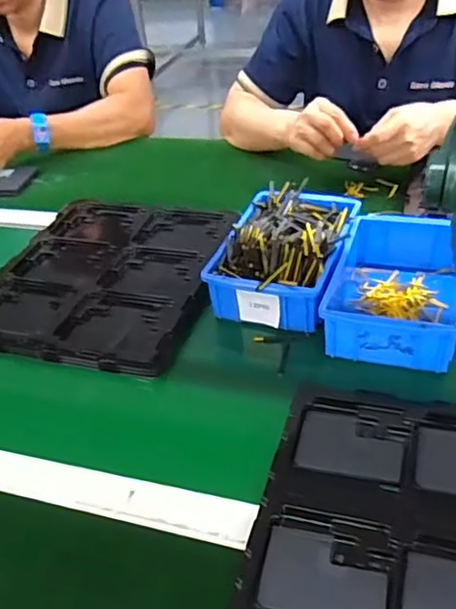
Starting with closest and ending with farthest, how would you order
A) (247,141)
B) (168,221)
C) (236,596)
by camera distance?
(236,596), (168,221), (247,141)

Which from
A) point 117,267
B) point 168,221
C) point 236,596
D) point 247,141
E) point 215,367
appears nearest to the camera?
point 236,596

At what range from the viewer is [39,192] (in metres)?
1.033

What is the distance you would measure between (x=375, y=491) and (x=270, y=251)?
0.977 ft

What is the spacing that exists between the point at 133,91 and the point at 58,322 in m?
0.647

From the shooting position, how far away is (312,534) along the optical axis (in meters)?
0.439

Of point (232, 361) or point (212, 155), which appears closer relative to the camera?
point (232, 361)

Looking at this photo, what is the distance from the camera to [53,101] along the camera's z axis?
1290 mm

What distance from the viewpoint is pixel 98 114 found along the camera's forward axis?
3.721 feet

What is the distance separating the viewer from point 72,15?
1.244 m

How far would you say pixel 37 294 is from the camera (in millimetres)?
754

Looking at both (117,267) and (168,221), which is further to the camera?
(168,221)

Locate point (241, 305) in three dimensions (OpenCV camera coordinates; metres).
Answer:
(0.015, 0.005, 0.658)

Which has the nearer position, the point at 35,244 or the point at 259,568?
the point at 259,568

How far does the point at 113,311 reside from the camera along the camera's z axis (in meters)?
0.711

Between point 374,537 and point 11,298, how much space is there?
53.7 cm

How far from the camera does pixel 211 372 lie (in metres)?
0.685

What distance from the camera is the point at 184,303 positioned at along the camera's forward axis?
26.93 inches

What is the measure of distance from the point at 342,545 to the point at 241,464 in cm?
26.8

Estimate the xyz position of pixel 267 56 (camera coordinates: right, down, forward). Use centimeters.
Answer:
(6.8, -42.7, 109.8)

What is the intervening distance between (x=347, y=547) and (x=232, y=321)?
1.077 feet

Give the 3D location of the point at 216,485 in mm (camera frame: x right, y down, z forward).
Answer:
(-15, 223, 688)

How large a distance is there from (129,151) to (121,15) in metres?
0.290
